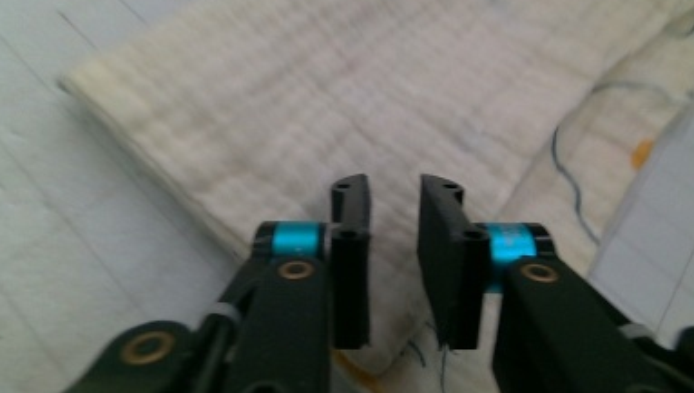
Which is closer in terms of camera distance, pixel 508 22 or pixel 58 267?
pixel 58 267

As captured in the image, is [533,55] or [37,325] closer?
[37,325]

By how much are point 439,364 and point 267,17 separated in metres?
0.135

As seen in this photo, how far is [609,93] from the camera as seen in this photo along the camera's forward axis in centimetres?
15.7

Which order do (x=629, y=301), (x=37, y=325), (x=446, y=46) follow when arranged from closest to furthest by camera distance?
(x=37, y=325), (x=629, y=301), (x=446, y=46)

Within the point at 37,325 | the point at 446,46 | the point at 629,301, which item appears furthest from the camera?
the point at 446,46

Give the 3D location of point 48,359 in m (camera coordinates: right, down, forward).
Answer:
(-0.071, 0.039, 0.094)

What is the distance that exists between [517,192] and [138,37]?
0.142m

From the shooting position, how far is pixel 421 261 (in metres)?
0.096

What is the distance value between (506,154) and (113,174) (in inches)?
4.99

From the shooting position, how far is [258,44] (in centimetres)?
14.5

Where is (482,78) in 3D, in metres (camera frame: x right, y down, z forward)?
(0.053, -0.046, 0.151)

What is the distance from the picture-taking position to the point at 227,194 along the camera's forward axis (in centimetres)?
11.8

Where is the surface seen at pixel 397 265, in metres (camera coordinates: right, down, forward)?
(0.013, 0.017, 0.099)

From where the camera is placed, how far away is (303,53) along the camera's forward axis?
0.477 feet

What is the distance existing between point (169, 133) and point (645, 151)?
171 mm

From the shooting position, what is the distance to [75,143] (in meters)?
0.119

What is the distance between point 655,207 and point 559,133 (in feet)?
0.136

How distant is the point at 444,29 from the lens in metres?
0.161

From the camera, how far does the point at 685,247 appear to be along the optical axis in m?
0.130

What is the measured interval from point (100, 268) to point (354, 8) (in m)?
0.130

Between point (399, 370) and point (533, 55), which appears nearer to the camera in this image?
point (399, 370)

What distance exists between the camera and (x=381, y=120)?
0.137m
